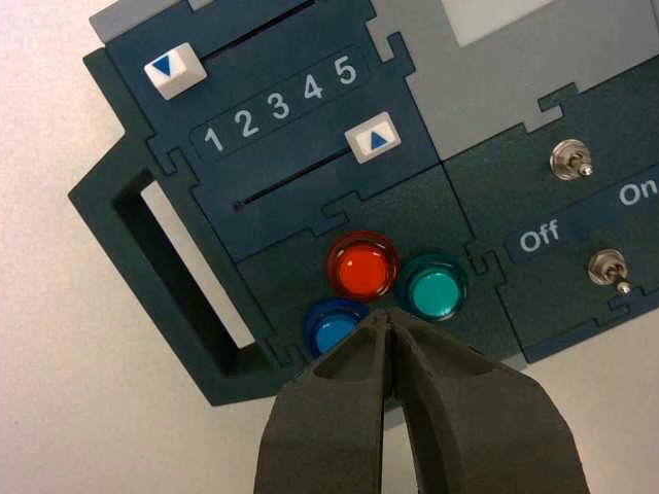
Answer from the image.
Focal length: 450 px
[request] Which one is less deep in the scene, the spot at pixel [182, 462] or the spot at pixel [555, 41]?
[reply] the spot at pixel [555, 41]
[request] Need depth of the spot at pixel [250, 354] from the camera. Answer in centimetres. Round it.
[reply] approximately 23 cm
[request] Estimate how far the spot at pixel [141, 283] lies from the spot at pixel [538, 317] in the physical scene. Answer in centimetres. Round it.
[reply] approximately 18 cm
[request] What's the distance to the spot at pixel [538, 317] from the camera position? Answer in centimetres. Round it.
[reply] approximately 20 cm
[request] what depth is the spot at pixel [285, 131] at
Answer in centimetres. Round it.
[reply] approximately 18 cm
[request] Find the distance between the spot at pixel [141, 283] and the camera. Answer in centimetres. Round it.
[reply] approximately 21 cm
